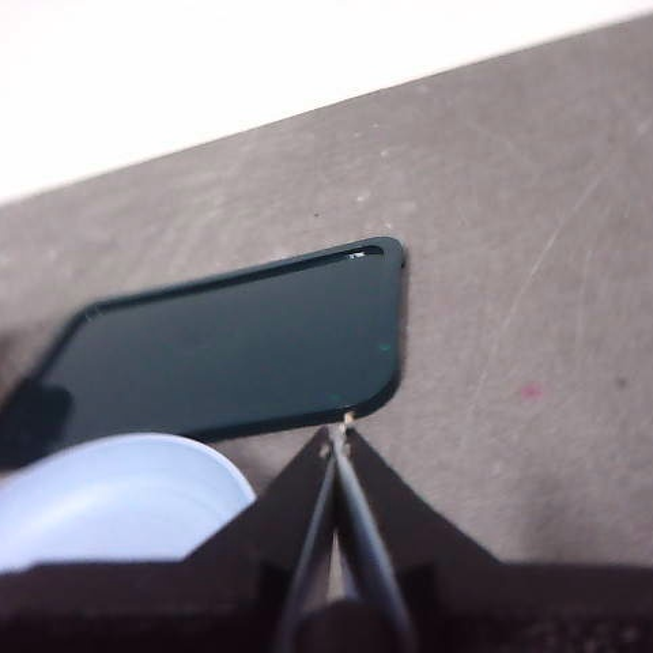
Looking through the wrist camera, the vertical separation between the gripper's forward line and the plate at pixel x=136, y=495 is 4.7 in down.
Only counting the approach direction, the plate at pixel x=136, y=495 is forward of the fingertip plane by 6.0 in.
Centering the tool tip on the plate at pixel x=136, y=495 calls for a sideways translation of 4.0 in left.
